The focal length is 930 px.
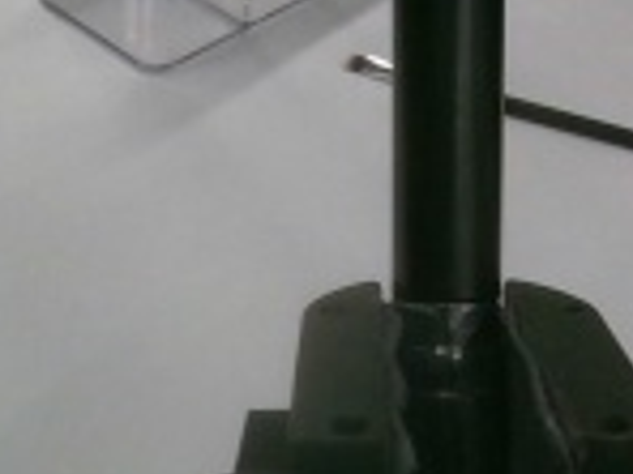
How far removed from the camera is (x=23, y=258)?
0.240m

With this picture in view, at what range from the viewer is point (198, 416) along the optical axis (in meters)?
0.213

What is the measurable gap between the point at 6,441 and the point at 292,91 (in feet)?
0.494

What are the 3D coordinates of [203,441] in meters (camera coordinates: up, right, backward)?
(-0.047, -0.025, -0.209)

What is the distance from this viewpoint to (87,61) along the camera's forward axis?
30.0 centimetres

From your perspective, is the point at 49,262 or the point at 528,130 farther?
the point at 528,130

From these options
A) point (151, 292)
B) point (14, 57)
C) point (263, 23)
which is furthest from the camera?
point (263, 23)

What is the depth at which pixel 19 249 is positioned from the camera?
0.792ft

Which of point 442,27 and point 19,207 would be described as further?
point 19,207

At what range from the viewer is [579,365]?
8.1 cm

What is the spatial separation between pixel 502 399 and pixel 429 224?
18mm

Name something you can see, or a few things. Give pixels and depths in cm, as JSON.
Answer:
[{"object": "brush", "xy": [455, 49], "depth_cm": 8.1}]

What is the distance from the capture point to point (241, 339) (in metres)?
0.231

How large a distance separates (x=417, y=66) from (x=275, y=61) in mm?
238

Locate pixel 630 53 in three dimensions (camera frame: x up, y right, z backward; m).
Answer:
(0.070, 0.120, -0.354)

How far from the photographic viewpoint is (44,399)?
211 mm

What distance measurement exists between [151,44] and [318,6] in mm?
75

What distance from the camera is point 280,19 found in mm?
334
